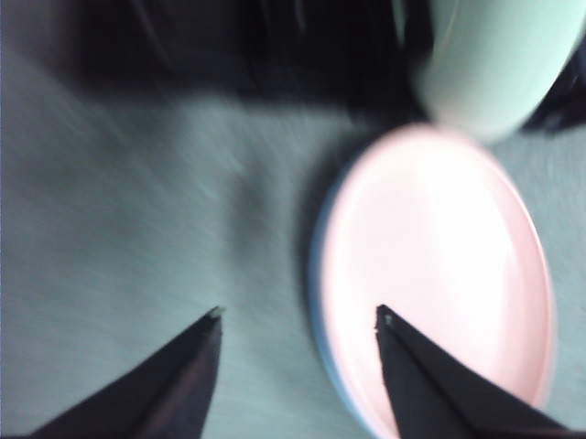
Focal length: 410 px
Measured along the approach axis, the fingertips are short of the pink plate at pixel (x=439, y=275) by 5.9 inches.
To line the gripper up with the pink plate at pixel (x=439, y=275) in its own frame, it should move 3.7 inches right and 2.6 inches down.
